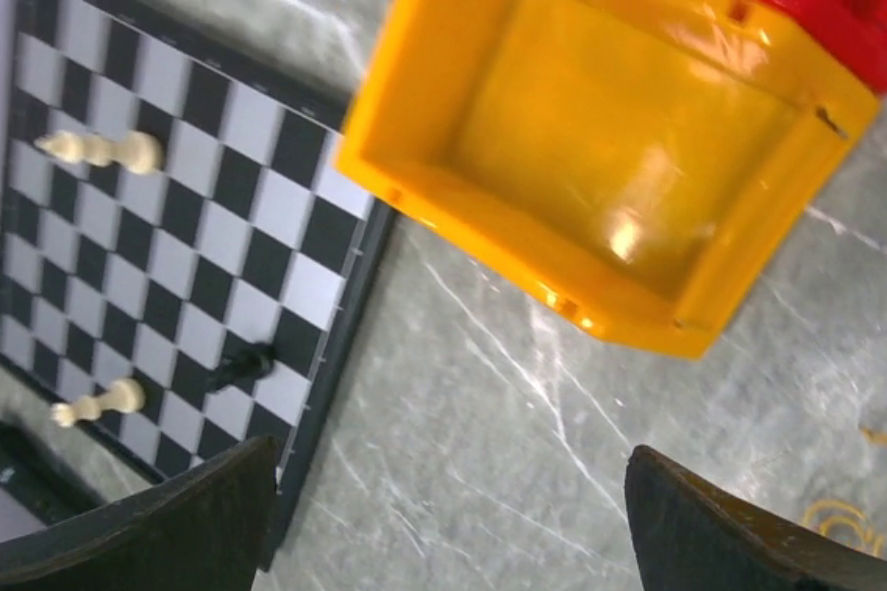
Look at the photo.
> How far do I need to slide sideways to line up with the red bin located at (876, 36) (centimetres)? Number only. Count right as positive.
14.0
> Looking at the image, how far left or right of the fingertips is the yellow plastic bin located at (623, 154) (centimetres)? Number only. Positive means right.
7.5
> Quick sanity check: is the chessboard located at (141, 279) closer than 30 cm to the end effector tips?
no
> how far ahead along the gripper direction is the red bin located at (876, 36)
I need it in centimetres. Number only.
14.0
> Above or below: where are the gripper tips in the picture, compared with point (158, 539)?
above
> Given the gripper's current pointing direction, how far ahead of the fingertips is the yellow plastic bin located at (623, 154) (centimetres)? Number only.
18.7
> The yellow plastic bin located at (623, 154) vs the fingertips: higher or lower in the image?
higher
